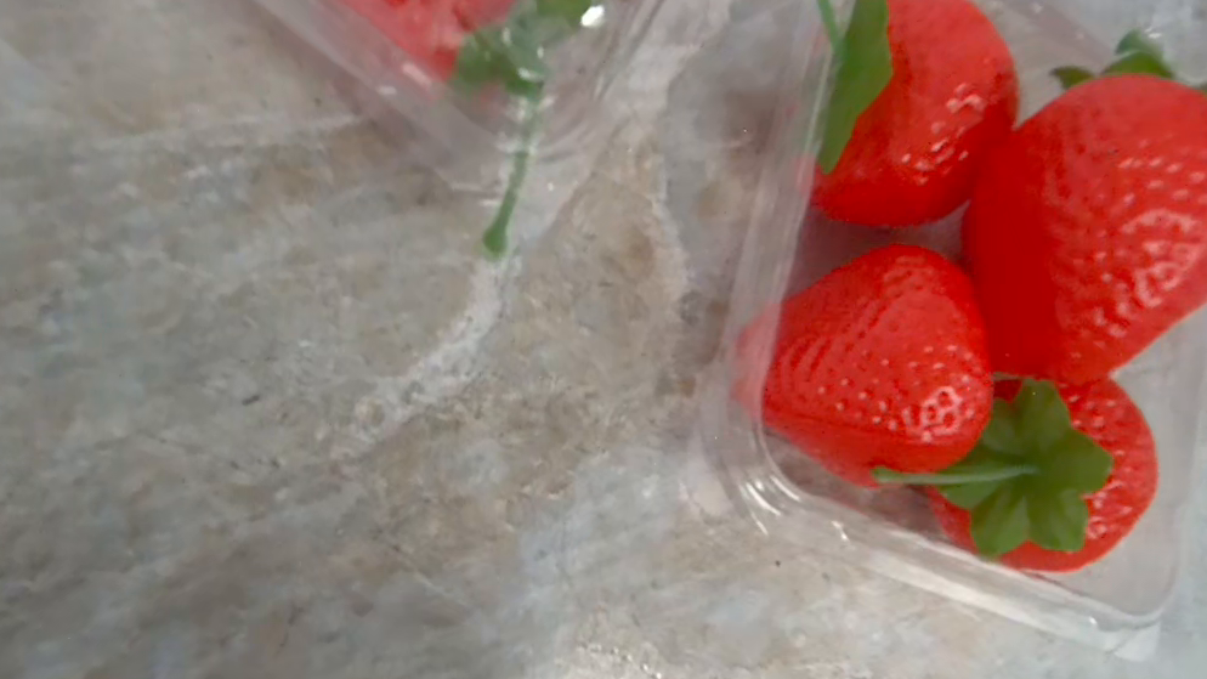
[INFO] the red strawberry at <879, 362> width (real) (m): 0.037
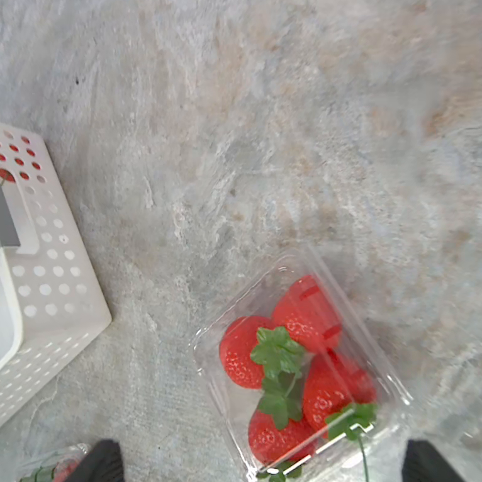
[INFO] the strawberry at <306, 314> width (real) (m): 0.036
